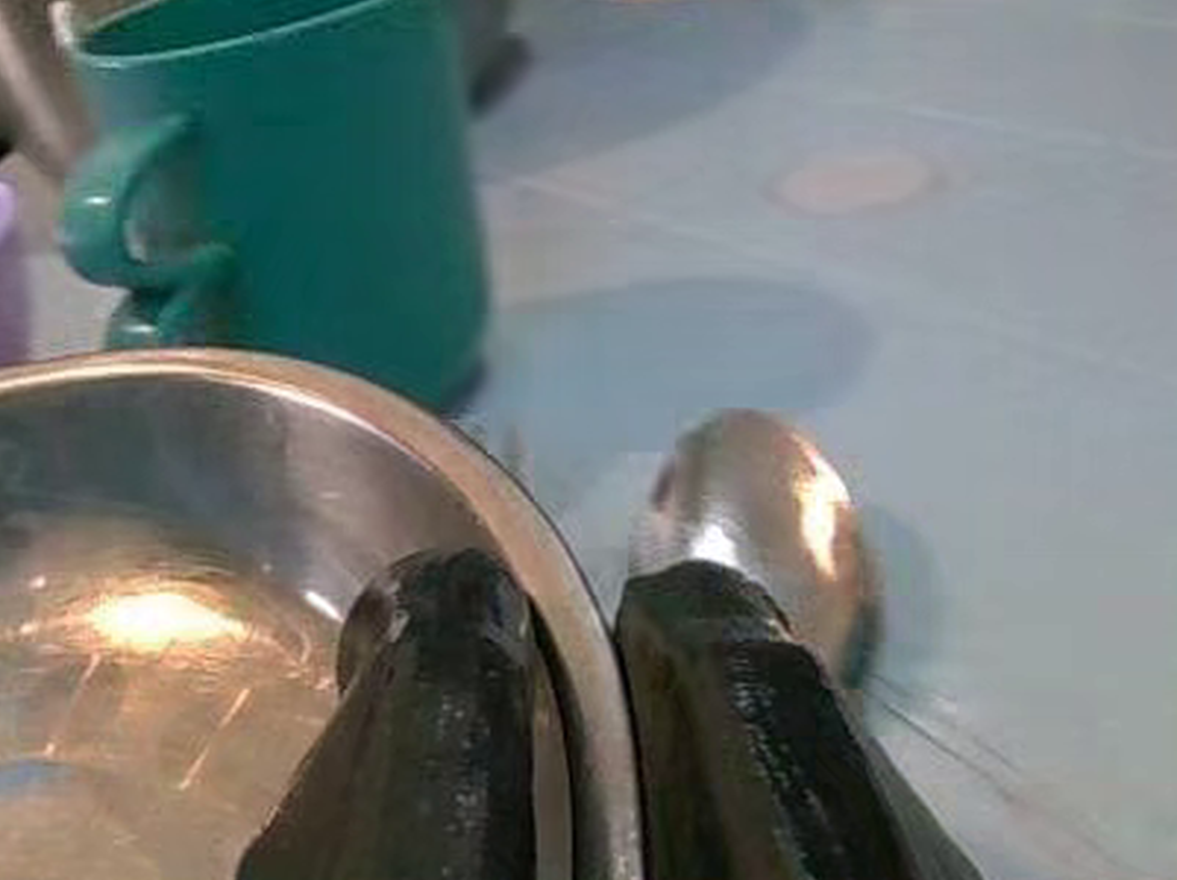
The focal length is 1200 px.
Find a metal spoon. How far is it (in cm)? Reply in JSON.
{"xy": [755, 503], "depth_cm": 18.9}
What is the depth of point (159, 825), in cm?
14.2
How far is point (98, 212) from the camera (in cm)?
20.4
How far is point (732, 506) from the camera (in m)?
0.19
